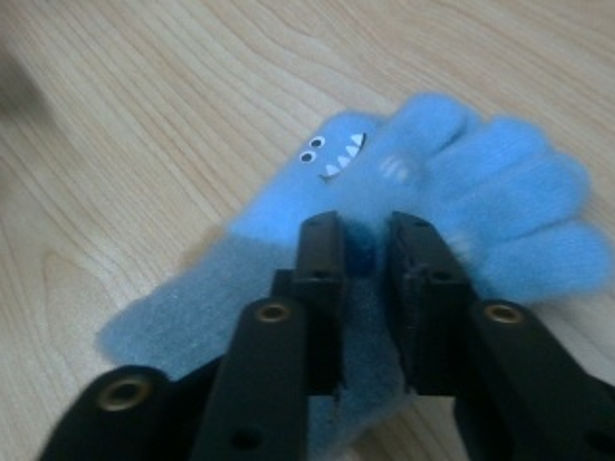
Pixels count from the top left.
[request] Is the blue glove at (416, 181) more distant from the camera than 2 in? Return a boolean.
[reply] True
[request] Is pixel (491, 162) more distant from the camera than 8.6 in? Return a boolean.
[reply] False
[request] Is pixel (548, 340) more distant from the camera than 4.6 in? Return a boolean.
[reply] False
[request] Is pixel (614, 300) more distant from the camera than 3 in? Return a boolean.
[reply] True
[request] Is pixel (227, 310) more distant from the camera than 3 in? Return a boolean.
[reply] True
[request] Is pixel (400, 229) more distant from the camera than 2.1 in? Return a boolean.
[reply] True
